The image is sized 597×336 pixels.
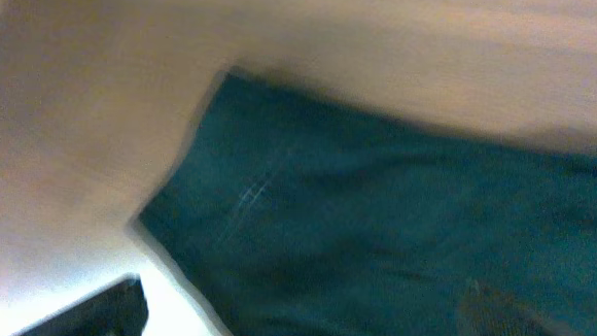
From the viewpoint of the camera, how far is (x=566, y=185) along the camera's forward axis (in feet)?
0.888

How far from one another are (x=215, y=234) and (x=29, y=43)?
21.33 inches

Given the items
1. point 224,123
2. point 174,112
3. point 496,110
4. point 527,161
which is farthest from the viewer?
point 174,112

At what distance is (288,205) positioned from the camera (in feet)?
1.113

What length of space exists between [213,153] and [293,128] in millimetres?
94

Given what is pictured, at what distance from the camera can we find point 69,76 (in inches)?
20.95

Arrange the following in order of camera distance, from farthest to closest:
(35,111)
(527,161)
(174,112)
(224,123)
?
(35,111), (174,112), (224,123), (527,161)

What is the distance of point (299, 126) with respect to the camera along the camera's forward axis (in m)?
0.352

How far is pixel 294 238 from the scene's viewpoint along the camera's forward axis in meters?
0.330

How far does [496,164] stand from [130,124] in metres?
0.444

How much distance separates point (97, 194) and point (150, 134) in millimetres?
108

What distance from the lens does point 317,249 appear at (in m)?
0.321

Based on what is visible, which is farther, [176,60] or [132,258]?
[176,60]

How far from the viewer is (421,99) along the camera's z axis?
13.16 inches

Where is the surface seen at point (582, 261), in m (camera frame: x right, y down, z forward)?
(0.221, 0.073, 0.255)

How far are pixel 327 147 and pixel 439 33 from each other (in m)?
0.168

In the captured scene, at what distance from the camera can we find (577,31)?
0.303 meters

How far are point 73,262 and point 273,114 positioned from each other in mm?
323

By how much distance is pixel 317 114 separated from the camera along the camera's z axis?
355mm

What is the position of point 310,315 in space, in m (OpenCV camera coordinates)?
(0.011, 0.137, 0.306)

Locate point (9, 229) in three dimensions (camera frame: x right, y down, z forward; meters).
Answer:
(-0.418, 0.089, 0.482)

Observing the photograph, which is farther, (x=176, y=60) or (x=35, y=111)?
(x=35, y=111)
